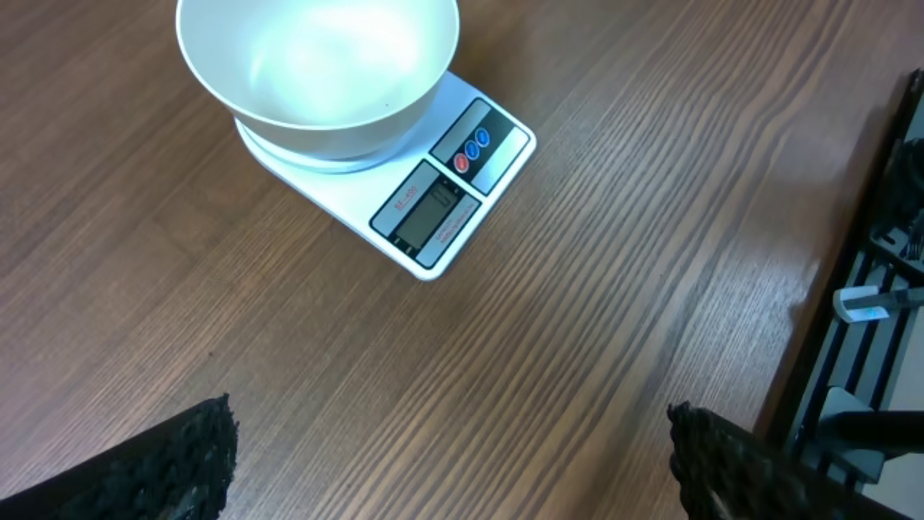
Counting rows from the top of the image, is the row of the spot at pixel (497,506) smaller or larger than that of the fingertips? The row number is larger for the spot at pixel (497,506).
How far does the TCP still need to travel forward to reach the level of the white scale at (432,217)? The white scale at (432,217) is 0.248 meters ahead.
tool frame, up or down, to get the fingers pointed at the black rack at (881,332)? To aim directly at the black rack at (881,332), the end effector must shift, in its own frame, down.
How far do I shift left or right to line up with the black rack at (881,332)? It comes to 0.323 meters to the right.
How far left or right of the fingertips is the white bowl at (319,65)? It's 0.105 meters to the left.
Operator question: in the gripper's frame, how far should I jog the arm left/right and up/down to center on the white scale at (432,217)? You'd move 0.022 meters to the left and 0.049 meters down.
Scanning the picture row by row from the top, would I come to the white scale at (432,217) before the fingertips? Yes.
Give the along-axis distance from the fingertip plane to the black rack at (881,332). 0.227 meters or so.
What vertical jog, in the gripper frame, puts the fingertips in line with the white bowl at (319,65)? The gripper's vertical error to the white bowl at (319,65), expressed in its own frame, is 0.050 meters up.
